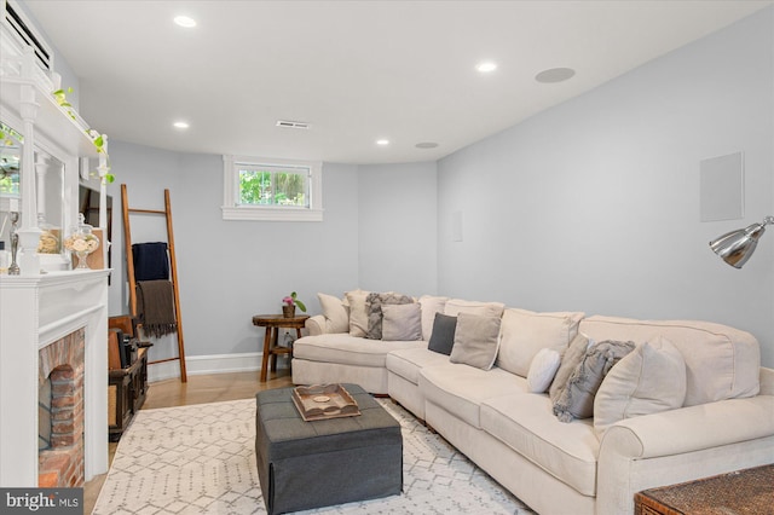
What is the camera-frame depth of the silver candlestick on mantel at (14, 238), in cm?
196.4
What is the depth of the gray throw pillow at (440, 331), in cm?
425.6
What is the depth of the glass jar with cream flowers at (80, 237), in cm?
275.2
